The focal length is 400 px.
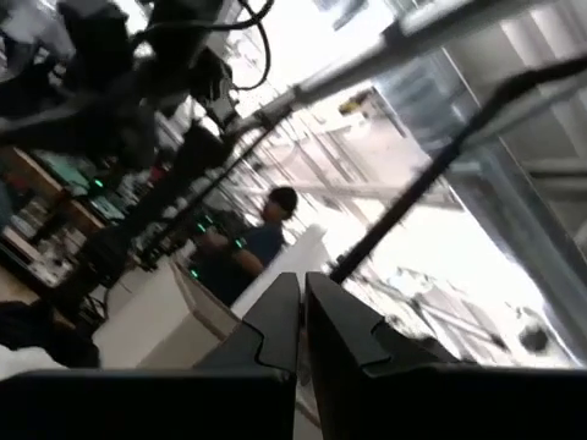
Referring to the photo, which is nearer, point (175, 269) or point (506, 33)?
point (175, 269)

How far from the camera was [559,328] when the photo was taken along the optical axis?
11.114 feet

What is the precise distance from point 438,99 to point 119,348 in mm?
2950

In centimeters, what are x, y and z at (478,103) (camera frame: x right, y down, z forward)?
(131.2, -83.0, 291.3)

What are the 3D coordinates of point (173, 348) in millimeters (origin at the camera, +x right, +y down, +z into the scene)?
(-136, 146, 437)

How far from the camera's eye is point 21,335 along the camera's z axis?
1.416 ft

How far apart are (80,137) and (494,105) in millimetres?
924

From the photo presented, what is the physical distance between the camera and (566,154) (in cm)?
268.8

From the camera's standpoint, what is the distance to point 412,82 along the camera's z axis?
2.927m

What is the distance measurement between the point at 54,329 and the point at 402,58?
207.0 centimetres

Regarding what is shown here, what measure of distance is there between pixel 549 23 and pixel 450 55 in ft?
2.383

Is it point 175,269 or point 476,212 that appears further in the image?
point 476,212

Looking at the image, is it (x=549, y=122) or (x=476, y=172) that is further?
(x=476, y=172)

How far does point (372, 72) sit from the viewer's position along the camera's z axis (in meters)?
2.368

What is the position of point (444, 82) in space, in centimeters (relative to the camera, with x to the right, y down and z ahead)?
(107.0, -97.9, 290.4)

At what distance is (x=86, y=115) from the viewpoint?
0.982ft

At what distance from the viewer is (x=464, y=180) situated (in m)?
3.263

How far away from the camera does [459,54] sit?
2.765 metres

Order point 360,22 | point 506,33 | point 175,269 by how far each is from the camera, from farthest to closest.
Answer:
point 360,22 > point 506,33 > point 175,269

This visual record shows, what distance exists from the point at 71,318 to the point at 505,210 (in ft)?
10.761

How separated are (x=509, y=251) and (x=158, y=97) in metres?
3.436

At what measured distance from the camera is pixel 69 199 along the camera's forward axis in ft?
5.347

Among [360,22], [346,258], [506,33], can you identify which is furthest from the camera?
[360,22]
